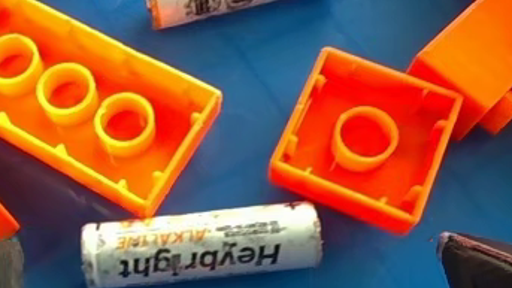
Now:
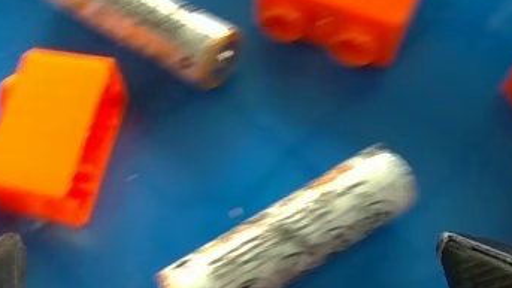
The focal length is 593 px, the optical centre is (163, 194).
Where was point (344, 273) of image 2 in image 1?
[279, 21]
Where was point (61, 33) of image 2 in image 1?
out of view
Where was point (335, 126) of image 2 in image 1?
out of view
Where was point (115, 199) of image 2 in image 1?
out of view
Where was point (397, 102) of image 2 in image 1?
out of view
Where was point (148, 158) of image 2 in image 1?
out of view
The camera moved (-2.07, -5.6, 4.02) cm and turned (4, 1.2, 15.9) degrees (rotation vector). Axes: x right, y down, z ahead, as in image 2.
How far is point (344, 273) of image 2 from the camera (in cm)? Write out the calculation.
In image 1: (279, 21)
Lens distortion: small
With the camera's turn undone = (279, 21) rotated by (-4, -1.2, -15.9) degrees = (219, 42)
Parallax in y = 42 - 273 = -231 px
Pixels from centre = 42 - 194 = -152 px
Depth = (focal length * move down - pixels from centre * move ahead) / parallax = (593 * (-5.6) - (-152) * 4.02) / (-231) = (-3320.8 - (-611.04)) / (-231) = -2709.76 / (-231) = 11.7 cm
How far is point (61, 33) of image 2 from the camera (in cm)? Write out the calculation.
In image 1: out of view, so can't triangulate
Depth ~ 14.7 cm
